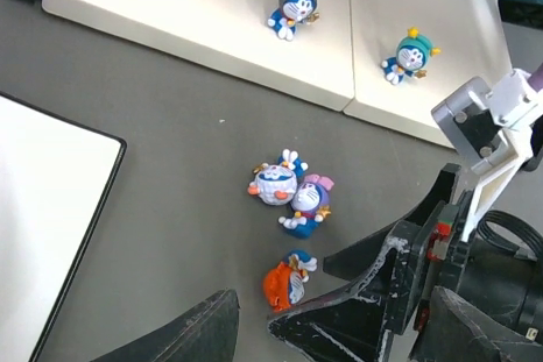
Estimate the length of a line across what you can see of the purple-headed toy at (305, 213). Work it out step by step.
Real size ≈ 5.2 cm
Edge pixels: (294, 234), (327, 177)
Size in pixels = √((327 − 294)² + (234 − 177)²) = 66 px
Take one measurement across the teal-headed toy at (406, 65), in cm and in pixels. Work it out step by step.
Real size ≈ 4.8 cm
Edge pixels: (392, 83), (428, 39)
Size in pixels = √((428 − 392)² + (83 − 39)²) = 57 px
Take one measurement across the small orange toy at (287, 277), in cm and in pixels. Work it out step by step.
Real size ≈ 2.6 cm
Edge pixels: (277, 267), (303, 293)
Size in pixels = √((303 − 277)² + (293 − 267)²) = 37 px
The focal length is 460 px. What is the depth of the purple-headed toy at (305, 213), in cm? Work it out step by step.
Distance from the camera = focal length × real size / size in pixels = 460 × 5.2 / 66 = 36.2 cm
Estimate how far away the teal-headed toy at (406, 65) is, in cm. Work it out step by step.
Distance from the camera = focal length × real size / size in pixels = 460 × 4.8 / 57 = 38.7 cm
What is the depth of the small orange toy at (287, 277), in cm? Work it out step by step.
Distance from the camera = focal length × real size / size in pixels = 460 × 2.6 / 37 = 32.3 cm
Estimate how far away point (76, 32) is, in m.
0.302
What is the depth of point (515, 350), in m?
0.092
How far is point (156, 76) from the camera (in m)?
0.325
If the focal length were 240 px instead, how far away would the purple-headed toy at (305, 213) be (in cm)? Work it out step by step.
Distance from the camera = focal length × real size / size in pixels = 240 × 5.2 / 66 = 18.9 cm
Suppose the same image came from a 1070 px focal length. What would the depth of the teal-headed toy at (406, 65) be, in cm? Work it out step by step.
Distance from the camera = focal length × real size / size in pixels = 1070 × 4.8 / 57 = 90.1 cm
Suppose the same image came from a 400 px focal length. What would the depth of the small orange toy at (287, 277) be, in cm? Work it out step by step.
Distance from the camera = focal length × real size / size in pixels = 400 × 2.6 / 37 = 28.1 cm
